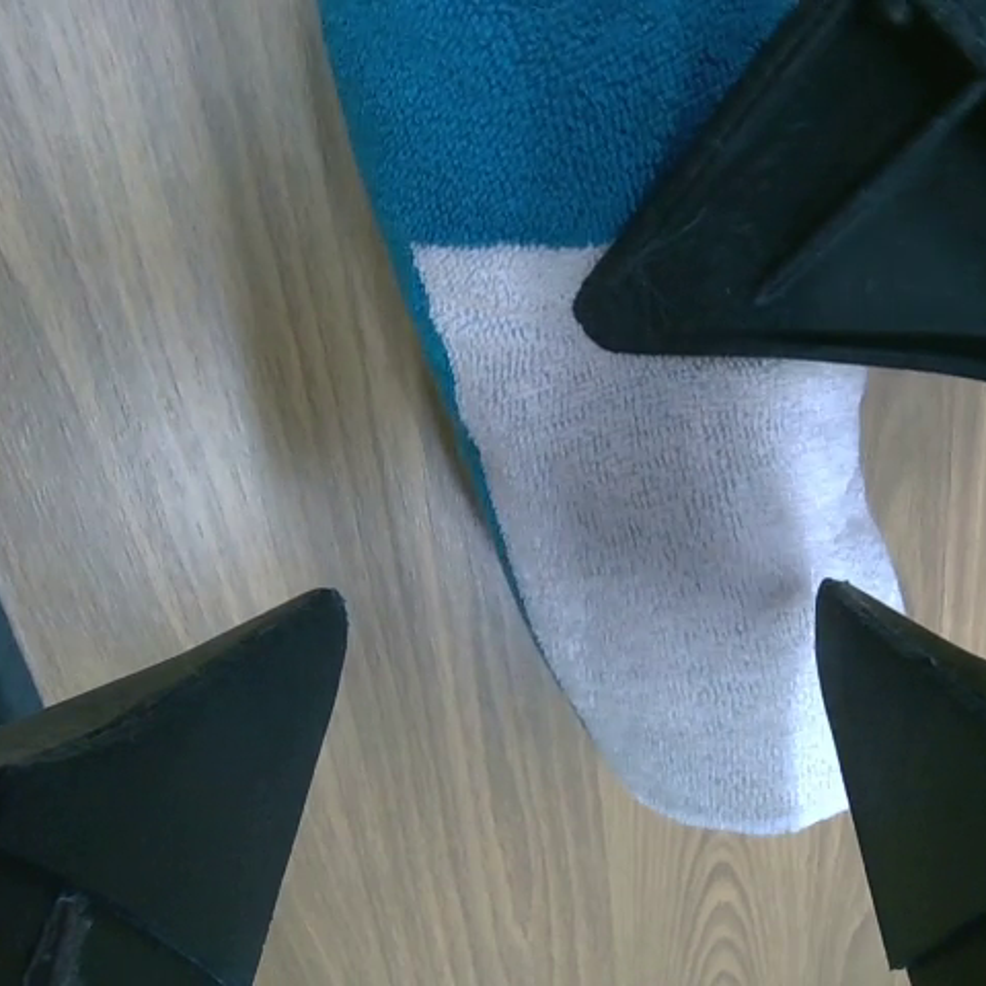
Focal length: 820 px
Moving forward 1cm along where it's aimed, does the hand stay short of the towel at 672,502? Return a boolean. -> true
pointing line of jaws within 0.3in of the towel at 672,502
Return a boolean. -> false
